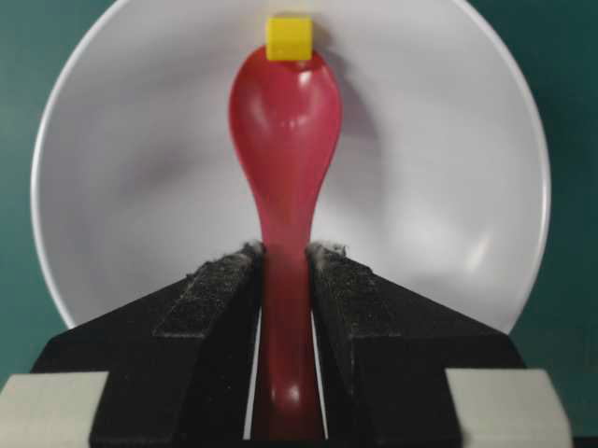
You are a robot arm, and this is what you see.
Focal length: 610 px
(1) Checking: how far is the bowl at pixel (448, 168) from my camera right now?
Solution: About 20.8 centimeters
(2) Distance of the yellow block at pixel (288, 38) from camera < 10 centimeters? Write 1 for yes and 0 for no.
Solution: 0
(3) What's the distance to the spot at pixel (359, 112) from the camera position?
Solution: About 22.5 centimeters
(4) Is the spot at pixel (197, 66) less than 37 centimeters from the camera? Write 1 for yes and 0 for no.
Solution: 1
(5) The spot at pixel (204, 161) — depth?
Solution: About 23.0 centimeters
